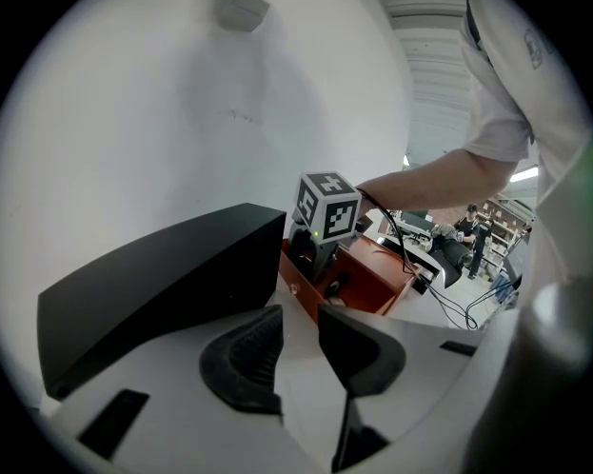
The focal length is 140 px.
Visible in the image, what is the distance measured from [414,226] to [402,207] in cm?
333.3

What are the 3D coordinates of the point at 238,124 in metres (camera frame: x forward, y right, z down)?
(0.245, -0.124, -0.240)

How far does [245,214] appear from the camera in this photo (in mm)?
162

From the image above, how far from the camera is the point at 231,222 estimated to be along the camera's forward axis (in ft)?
0.443

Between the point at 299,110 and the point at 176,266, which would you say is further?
the point at 299,110

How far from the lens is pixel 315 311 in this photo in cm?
20.3

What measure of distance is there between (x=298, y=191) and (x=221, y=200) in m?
0.196

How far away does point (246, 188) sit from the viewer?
12.82 inches

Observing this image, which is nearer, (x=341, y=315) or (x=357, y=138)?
(x=341, y=315)

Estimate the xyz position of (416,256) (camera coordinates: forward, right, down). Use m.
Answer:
(0.401, 0.407, 0.067)

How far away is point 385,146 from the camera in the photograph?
0.795m

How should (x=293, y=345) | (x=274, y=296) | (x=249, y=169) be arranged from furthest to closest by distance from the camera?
1. (x=249, y=169)
2. (x=274, y=296)
3. (x=293, y=345)

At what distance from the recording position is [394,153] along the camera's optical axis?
3.271 feet

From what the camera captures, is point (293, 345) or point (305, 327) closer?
point (293, 345)

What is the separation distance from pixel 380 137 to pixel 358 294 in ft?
3.090

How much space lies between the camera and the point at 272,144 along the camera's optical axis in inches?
12.58

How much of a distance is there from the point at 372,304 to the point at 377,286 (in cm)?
3.9

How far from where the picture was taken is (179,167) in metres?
0.209

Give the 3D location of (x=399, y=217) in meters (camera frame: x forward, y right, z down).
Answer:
(2.807, 2.319, -0.438)

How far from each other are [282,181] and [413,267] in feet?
1.300

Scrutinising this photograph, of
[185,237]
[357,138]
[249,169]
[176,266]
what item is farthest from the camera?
[357,138]

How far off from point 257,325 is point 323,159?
1.705 feet

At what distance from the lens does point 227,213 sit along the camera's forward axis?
154mm
